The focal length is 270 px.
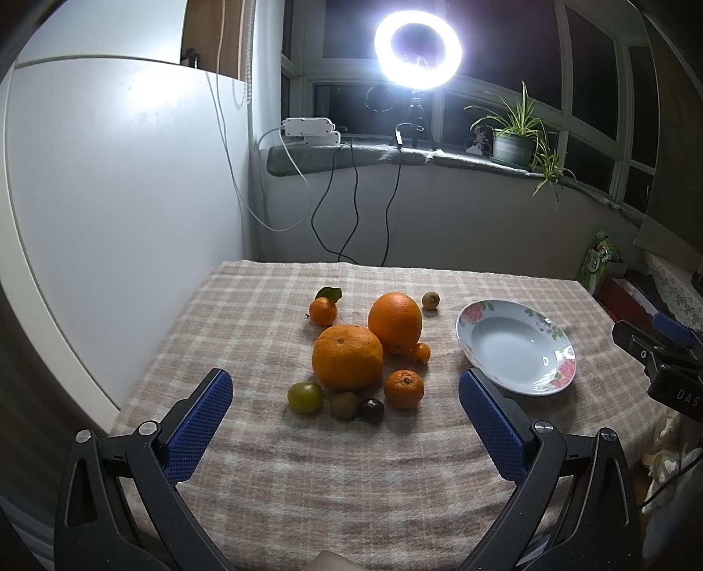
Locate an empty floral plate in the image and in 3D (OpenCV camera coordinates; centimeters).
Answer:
[515,346], at (23.2, 7.4, 31.4)

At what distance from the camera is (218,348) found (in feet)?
1.02

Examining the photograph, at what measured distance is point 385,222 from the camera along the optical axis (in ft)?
2.36

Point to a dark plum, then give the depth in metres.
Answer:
(371, 410), 0.235 metres

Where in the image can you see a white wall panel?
(110, 211)

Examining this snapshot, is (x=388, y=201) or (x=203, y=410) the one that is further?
(x=388, y=201)

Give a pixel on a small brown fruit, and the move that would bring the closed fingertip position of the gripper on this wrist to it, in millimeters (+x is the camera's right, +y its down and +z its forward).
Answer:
[430, 301], offset (122, -22, 252)

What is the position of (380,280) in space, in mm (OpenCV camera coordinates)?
(58, -20, 456)

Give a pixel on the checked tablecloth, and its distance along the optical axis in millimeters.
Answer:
[263,333], 339 millimeters

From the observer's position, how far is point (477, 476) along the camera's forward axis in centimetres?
18.1

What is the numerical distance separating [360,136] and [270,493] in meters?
1.49

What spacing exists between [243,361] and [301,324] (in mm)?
97

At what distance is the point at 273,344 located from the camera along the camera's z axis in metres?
0.32

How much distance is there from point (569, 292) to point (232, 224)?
78.2 centimetres

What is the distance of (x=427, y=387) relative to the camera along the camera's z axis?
27.3 cm

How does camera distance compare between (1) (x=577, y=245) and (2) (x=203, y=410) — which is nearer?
(2) (x=203, y=410)

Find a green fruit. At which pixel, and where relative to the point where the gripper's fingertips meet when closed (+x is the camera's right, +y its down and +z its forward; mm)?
(305,397), offset (-38, 64, 109)

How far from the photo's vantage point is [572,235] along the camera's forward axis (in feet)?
2.31

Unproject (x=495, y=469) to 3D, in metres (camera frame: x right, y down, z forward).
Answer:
(0.139, 0.165, 0.184)

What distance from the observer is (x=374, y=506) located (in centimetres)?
16.8

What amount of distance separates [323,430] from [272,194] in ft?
2.08

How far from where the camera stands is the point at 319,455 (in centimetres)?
20.9

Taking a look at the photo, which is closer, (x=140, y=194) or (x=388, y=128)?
(x=140, y=194)
